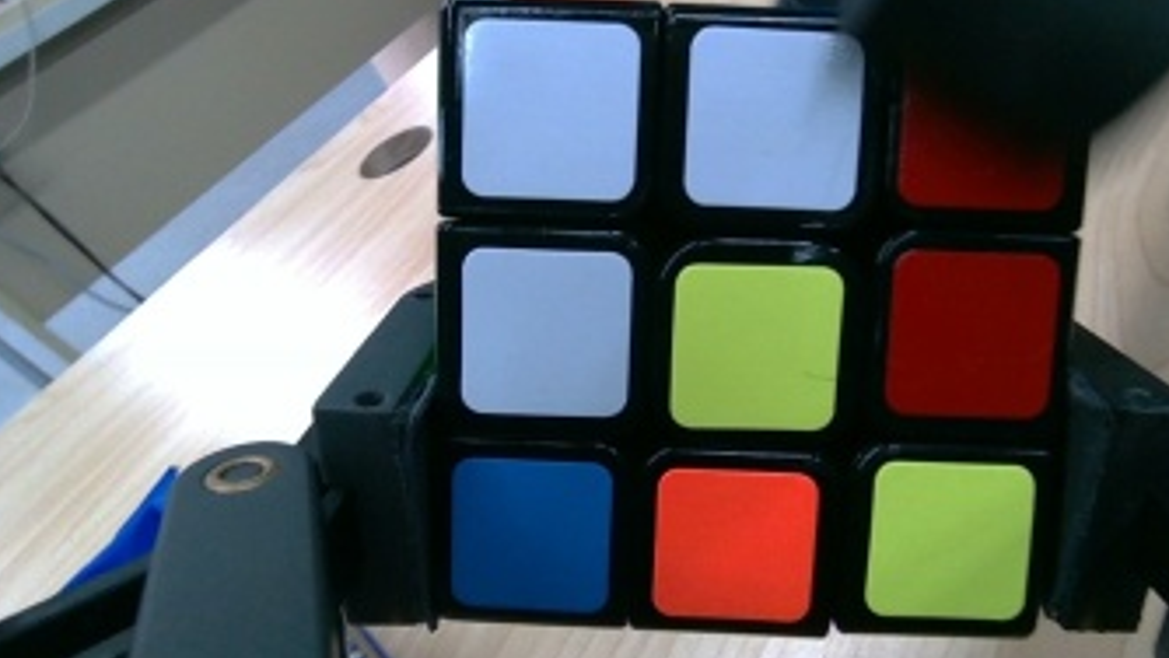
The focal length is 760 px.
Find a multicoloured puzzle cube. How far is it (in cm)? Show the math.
Position in the image: (761, 253)
Edge pixels: (438, 304), (1067, 333)
Size in the image = sqrt((1067 - 438)**2 + (333 - 304)**2) = 630 px
Real size ~ 6.4 cm
Depth = focal length * real size / size in the image = 760 * 6.4 / 630 = 7.7 cm
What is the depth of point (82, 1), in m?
1.260
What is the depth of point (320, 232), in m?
0.414
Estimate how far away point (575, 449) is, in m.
0.079
